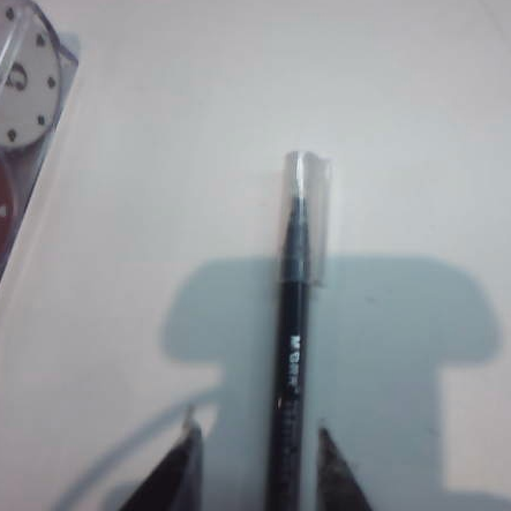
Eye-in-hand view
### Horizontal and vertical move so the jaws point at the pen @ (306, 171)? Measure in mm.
right 7 mm; up 19 mm

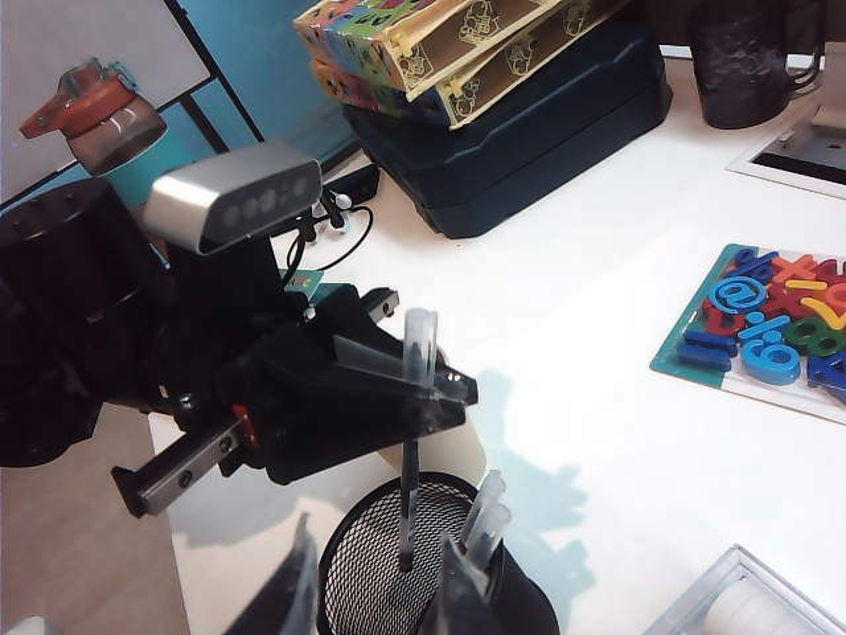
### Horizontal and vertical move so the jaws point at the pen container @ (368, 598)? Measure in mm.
left 24 mm; down 189 mm

